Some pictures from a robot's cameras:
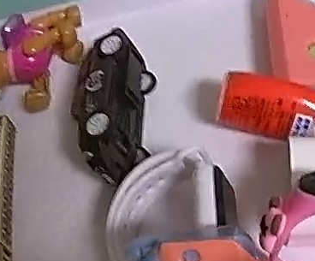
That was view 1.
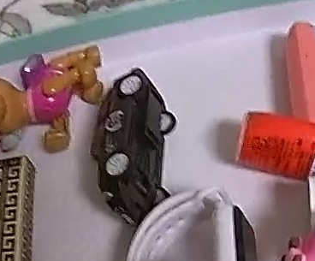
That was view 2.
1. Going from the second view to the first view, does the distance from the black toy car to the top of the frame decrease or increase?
decrease
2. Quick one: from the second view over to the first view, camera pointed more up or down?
down
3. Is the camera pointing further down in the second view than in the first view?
no
